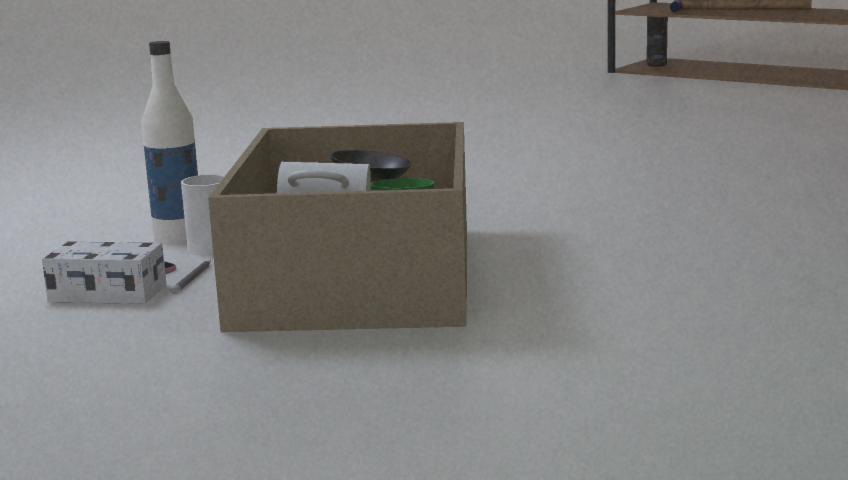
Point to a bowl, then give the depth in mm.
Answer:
(374, 161), 1751 mm

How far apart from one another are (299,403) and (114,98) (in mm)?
2012

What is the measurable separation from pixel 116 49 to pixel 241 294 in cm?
272.6

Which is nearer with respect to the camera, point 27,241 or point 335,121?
point 27,241

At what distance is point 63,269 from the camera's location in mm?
1616

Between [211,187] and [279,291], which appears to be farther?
[211,187]

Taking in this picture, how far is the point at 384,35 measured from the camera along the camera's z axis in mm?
4088

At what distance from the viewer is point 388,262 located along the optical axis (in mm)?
1469

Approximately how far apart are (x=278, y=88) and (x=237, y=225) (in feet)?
5.761

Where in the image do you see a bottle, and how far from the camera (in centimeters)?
(167, 149), 182.0 centimeters

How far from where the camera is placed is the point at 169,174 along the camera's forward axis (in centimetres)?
183.1

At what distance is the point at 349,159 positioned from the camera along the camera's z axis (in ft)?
5.709

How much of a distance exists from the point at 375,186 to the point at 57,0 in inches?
178.47

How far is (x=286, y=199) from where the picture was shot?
4.759ft

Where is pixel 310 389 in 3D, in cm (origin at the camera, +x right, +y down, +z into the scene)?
(-12.2, 16.1, 132.7)

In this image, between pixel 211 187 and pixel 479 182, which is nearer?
pixel 211 187

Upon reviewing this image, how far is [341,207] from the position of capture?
145.1 cm

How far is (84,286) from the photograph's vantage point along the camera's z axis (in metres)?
1.618

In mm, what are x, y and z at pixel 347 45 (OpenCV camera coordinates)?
(-242, -614, 3891)
